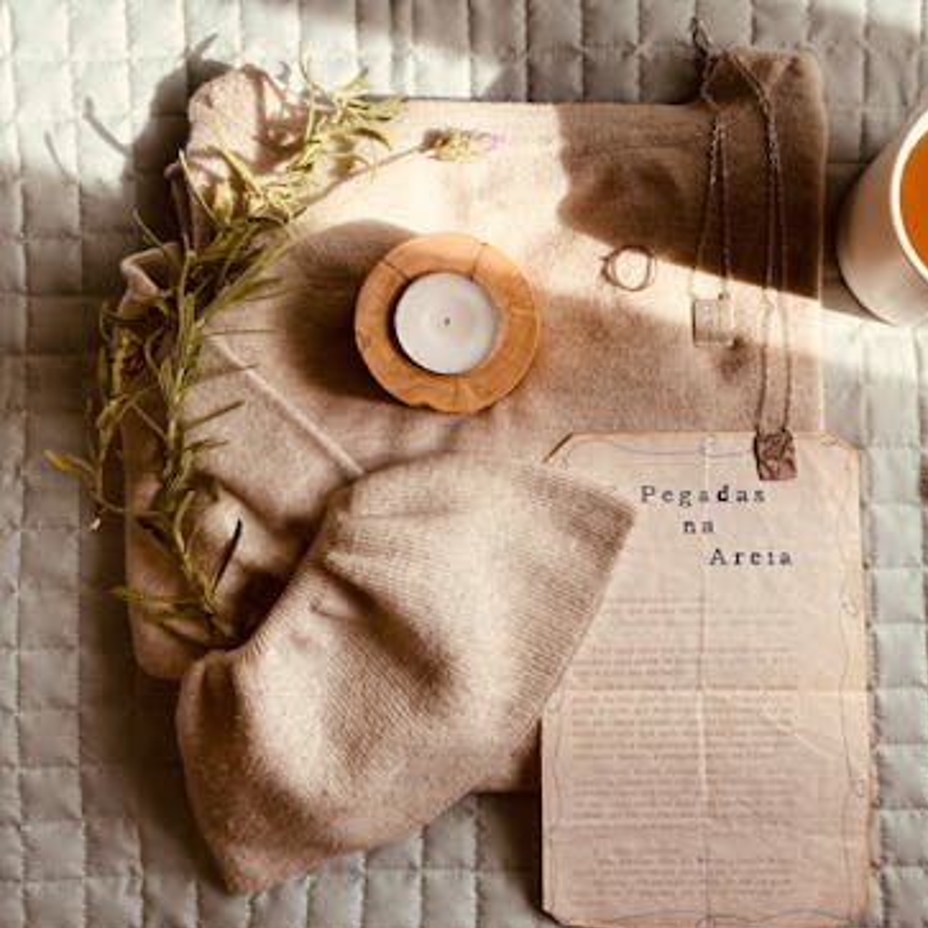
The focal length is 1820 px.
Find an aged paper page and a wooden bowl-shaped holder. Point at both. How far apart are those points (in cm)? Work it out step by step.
Aged paper page: at (717, 696), depth ≈ 66.6 cm
Wooden bowl-shaped holder: at (469, 267), depth ≈ 65.4 cm
Offset in the image plane ≈ 17.9 cm
Depth offset = 66.6 - 65.4 = 1.2 cm
Straight-line distance = sqrt(offset in the image plane^2 + depth offset^2) = sqrt(17.9^2 + 1.2^2) = 17.9 cm
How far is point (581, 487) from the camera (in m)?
0.665
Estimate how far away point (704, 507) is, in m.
0.672
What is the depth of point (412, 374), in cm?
65.2
